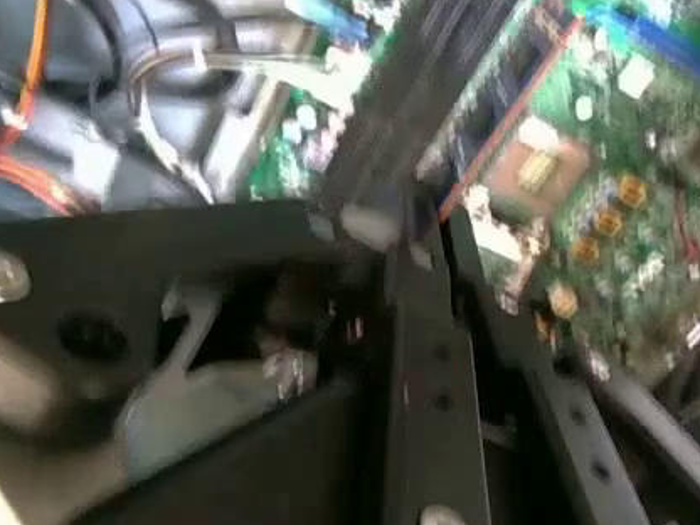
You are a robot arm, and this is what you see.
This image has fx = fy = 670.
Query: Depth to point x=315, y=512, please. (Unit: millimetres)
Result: 68 millimetres
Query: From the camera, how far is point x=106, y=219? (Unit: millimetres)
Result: 88 millimetres
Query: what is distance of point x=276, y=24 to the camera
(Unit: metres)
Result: 0.294 metres
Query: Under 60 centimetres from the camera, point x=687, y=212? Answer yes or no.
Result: yes
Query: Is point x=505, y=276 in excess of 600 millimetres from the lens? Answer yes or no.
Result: no
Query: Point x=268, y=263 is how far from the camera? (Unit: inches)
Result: 3.8 inches
